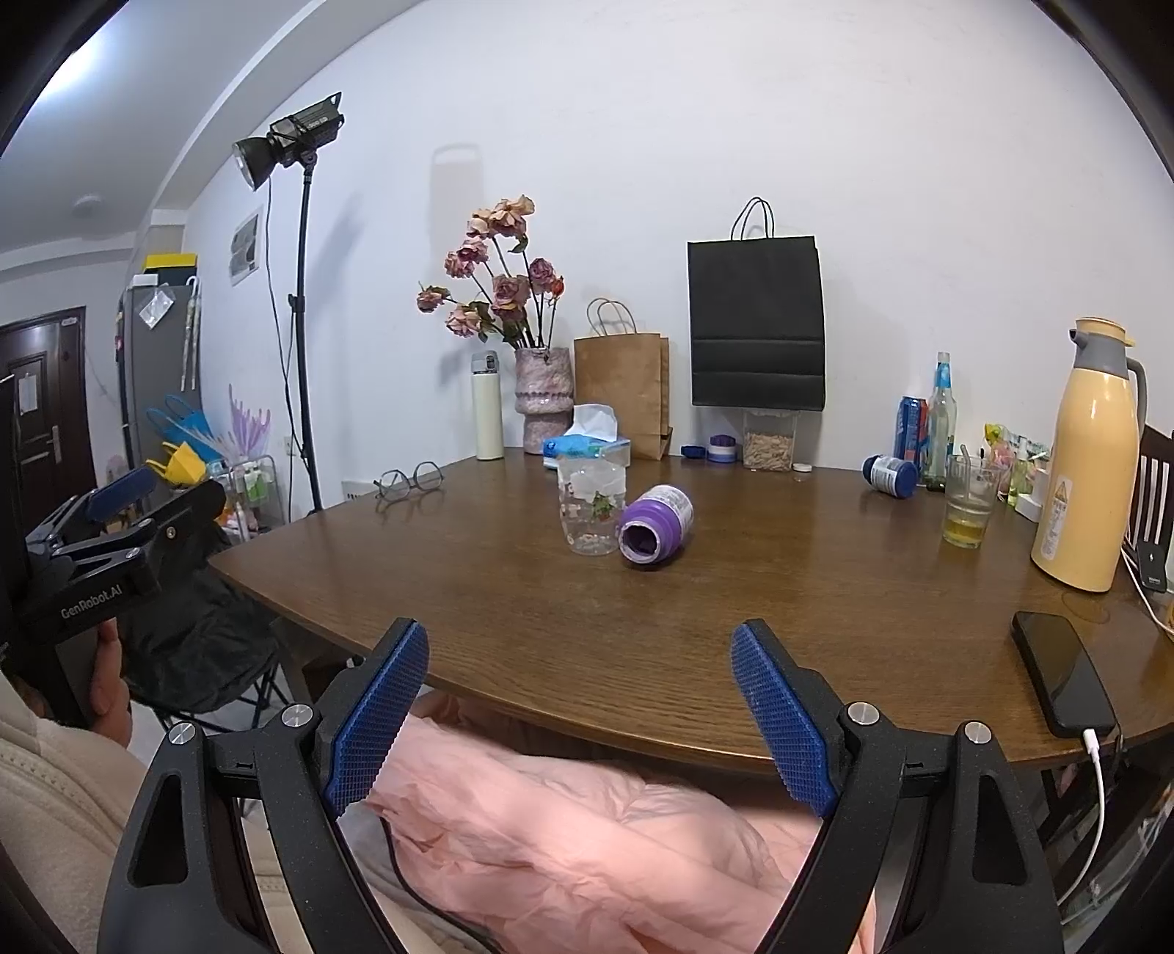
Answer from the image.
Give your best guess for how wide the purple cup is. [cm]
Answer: 6.7 centimeters
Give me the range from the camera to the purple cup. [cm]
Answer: 41.6 centimeters
